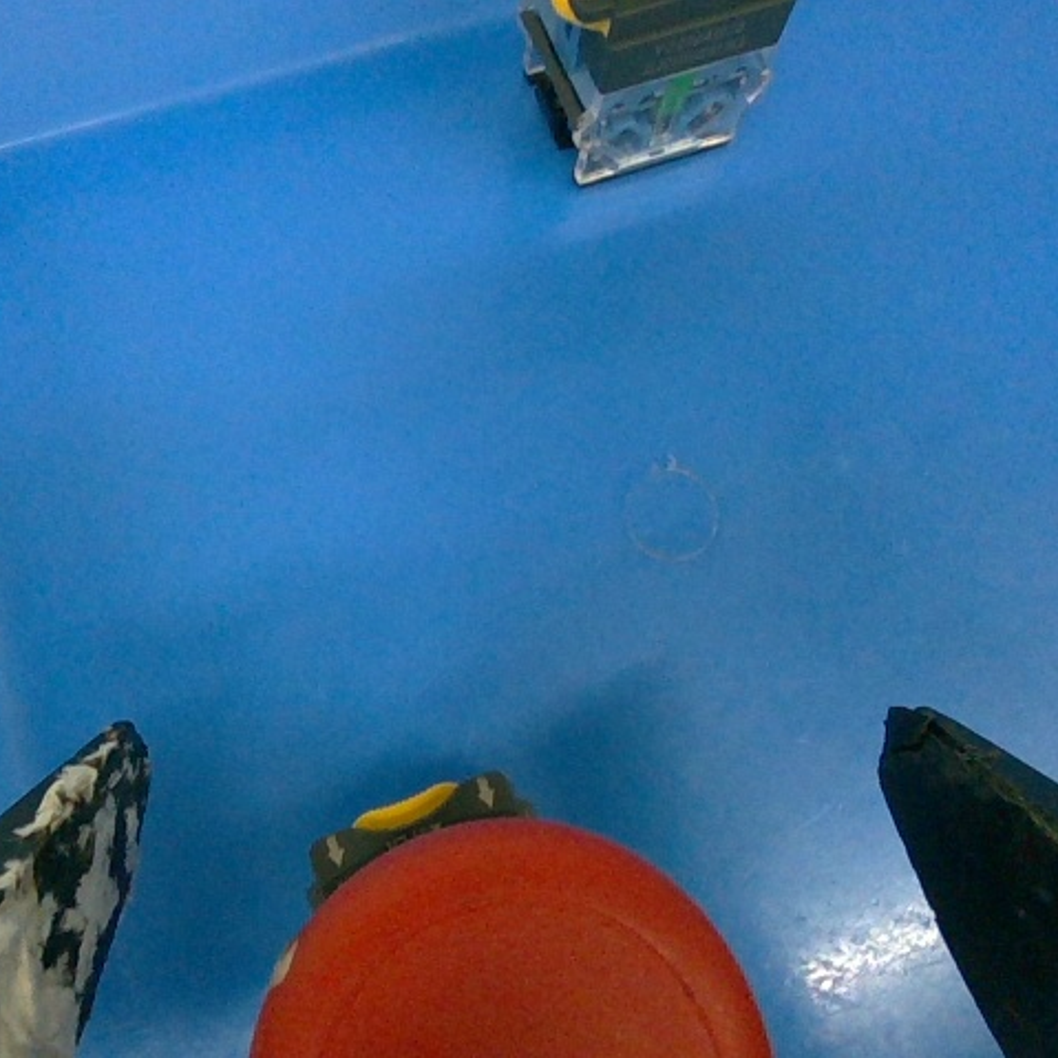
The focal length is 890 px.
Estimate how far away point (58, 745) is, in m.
0.133
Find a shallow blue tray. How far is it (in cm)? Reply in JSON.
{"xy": [270, 438], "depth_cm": 14.7}
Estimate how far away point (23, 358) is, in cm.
15.1
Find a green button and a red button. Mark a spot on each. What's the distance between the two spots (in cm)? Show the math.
Green button: pixel (661, 76), depth ≈ 14.0 cm
Red button: pixel (515, 946), depth ≈ 6.8 cm
Offset in the image plane ≈ 10.9 cm
Depth offset = 14.0 - 6.8 = 7.2 cm
Straight-line distance = sqrt(offset in the image plane^2 + depth offset^2) = sqrt(10.9^2 + 7.2^2) = 13.1 cm
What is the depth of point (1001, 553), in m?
0.146
